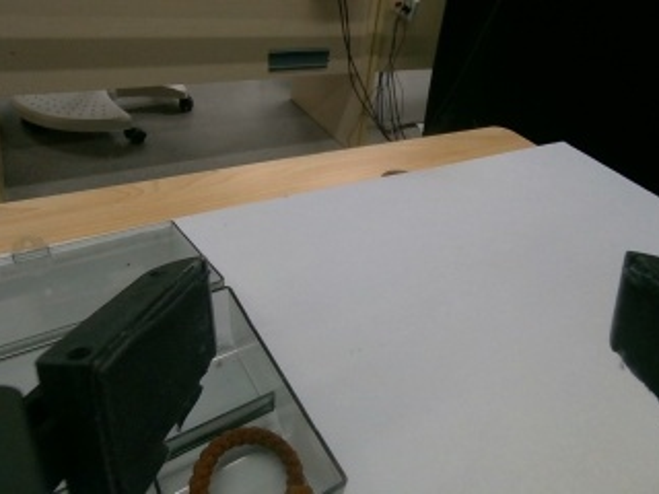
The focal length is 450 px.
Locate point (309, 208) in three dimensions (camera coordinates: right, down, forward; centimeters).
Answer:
(-1.6, -3.3, 38.9)

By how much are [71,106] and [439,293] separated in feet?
5.461

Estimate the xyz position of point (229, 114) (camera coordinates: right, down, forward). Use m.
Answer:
(-0.416, -0.558, 1.907)

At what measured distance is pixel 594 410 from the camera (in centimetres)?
25.5

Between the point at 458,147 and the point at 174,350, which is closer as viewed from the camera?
the point at 174,350

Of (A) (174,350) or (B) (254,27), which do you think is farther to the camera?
(B) (254,27)

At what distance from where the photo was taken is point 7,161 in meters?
1.454

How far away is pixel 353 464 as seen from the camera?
0.721 ft

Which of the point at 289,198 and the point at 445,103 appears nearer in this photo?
the point at 289,198

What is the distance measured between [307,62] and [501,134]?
98.5 cm

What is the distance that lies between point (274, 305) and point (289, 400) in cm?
10.3

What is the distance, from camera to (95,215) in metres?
0.382

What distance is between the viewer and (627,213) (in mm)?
448

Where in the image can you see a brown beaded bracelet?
[244,457]

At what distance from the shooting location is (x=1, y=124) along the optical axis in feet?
5.327

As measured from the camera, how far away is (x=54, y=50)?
3.700ft

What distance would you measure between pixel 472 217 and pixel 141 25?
1125mm

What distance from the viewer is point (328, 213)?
0.389 metres
